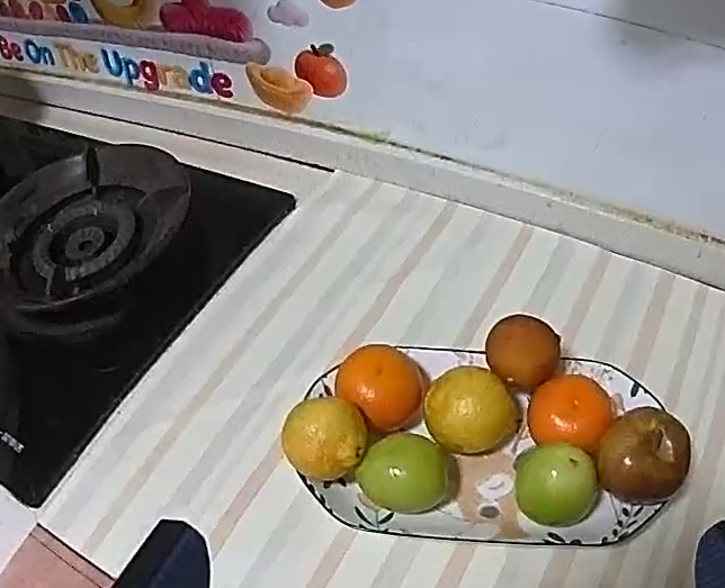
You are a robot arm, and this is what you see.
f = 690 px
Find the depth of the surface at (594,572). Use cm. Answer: ~42.6 cm
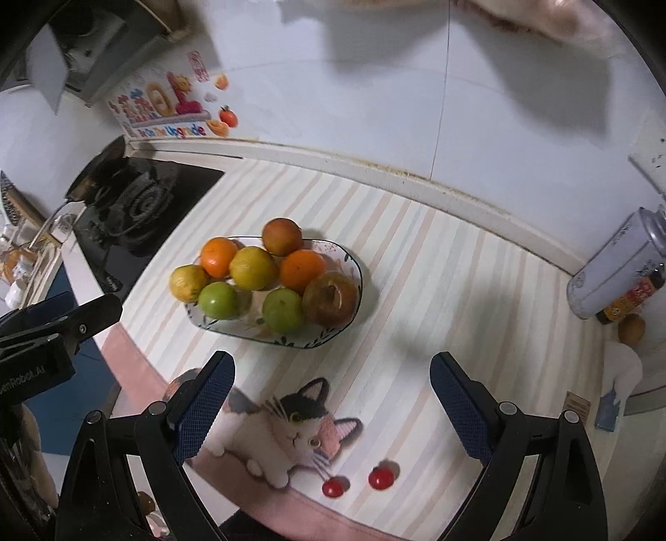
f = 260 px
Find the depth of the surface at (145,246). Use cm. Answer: ~46.3 cm
